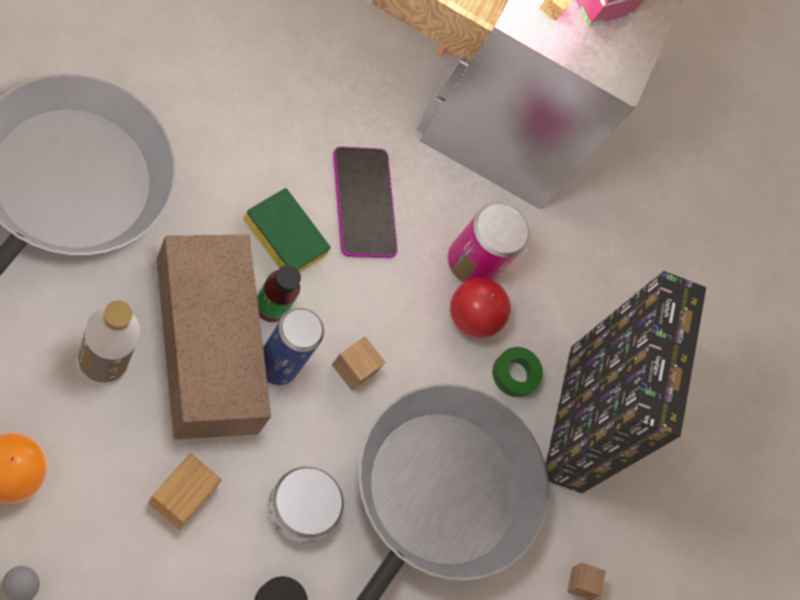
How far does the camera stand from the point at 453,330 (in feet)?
5.926

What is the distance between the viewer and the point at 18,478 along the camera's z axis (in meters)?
1.514

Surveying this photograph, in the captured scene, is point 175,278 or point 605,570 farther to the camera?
point 605,570

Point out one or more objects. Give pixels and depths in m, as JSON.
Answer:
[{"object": "can", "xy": [488, 243], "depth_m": 1.739}, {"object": "pan", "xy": [79, 166], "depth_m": 1.732}]

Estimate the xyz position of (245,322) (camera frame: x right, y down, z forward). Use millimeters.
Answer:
(-180, 26, 1646)

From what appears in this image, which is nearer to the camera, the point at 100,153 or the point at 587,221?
the point at 100,153

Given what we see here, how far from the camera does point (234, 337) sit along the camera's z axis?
163.5 centimetres

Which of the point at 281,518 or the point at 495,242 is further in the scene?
the point at 495,242

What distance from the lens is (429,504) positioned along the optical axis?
170.7 centimetres

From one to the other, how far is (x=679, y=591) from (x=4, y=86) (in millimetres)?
1048

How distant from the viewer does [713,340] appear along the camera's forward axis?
191.7cm

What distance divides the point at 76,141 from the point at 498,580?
2.443 feet

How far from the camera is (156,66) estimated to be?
181.7cm

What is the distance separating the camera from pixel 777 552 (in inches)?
71.97

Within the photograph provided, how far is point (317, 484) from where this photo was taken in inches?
64.66

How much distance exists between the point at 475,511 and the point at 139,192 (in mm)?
569

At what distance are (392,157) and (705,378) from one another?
1.680 ft

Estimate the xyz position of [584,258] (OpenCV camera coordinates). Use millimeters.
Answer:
(249, -56, 1903)
